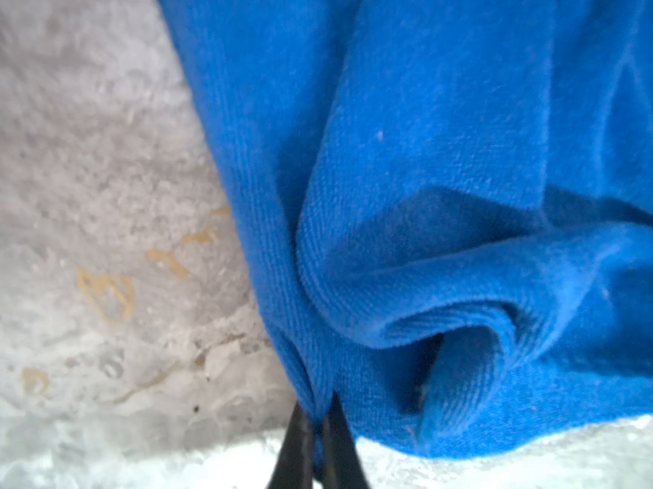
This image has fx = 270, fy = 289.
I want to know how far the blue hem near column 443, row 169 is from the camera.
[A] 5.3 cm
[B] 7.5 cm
B
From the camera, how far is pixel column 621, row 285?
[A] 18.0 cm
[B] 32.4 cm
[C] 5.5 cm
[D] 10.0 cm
D
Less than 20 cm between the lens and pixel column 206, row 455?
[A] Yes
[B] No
A
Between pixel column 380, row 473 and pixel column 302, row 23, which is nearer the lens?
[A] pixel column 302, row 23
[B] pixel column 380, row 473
A
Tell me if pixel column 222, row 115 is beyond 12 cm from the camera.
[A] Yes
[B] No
B
